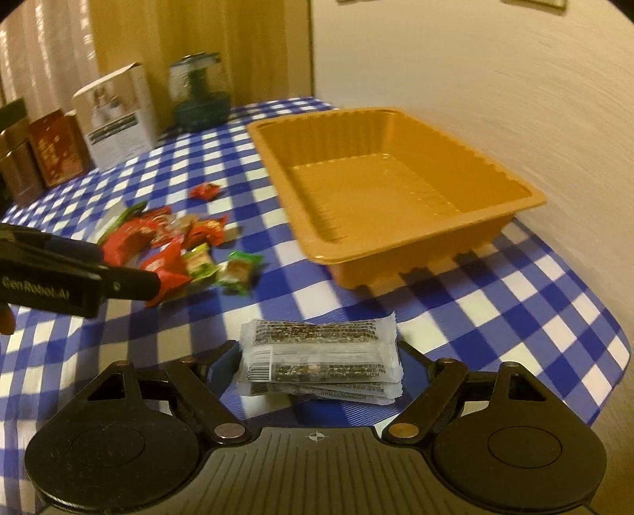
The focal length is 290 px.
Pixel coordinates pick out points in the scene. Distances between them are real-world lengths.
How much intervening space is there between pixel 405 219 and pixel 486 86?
19.2cm

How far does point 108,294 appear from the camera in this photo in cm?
12.6

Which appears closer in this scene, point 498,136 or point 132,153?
point 498,136

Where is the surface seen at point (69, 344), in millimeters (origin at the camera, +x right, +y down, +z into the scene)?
(-218, 62, 191)

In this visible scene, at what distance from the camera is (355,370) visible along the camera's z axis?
0.397ft

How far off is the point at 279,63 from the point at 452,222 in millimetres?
645

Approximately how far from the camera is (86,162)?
0.47 metres

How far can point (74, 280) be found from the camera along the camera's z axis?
10.7 centimetres

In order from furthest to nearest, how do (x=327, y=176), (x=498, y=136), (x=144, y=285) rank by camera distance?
(x=327, y=176) > (x=498, y=136) > (x=144, y=285)

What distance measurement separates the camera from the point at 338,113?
0.35 m

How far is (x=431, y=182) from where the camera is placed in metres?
0.32

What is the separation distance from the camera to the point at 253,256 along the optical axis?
234mm

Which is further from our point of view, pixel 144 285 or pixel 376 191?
pixel 376 191

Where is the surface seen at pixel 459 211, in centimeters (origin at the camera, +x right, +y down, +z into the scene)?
(15.1, -6.6, 28.3)

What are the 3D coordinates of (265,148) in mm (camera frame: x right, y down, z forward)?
(-48, -121, 265)

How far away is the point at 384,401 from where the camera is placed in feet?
0.41

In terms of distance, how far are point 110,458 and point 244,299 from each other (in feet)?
0.59

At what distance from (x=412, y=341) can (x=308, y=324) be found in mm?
82

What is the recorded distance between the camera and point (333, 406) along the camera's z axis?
0.16 metres

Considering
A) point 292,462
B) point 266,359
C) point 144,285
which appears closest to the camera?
point 292,462

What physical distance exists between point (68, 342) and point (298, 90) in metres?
0.71

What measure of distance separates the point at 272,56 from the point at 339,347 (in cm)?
70.1

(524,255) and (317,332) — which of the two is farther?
(524,255)
